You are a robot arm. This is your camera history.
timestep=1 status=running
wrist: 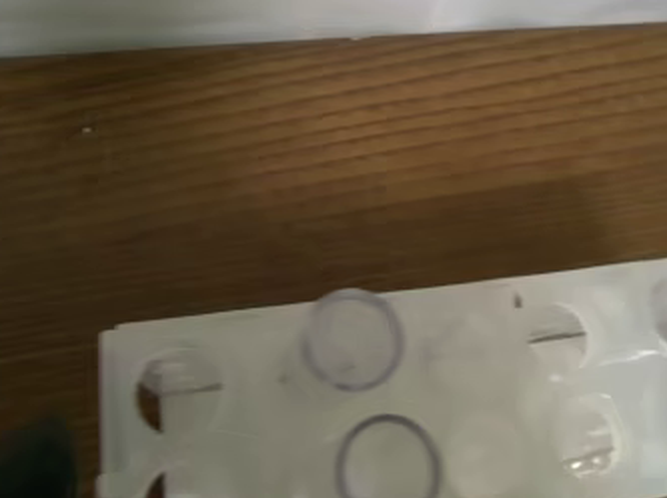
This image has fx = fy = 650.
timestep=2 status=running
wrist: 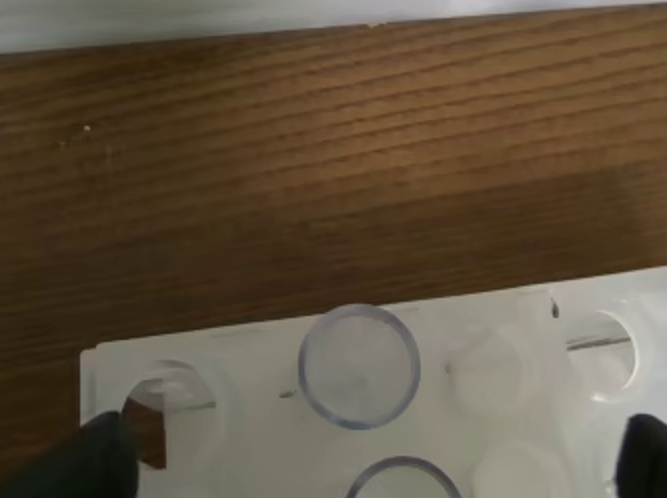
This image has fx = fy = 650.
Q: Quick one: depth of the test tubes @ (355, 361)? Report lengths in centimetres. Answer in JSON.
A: {"estimate_cm": 12.7}
